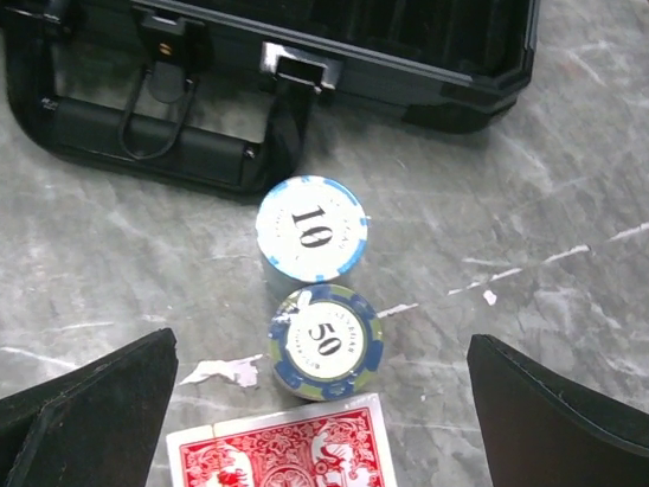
| lateral move to align with the briefcase handle (mm) | left 110 |
| the black briefcase at column 419, row 58 offset from gripper (L/R) (mm) | right 41 |
| gap fingertips the disc at column 325, row 332 (mm) | 29 |
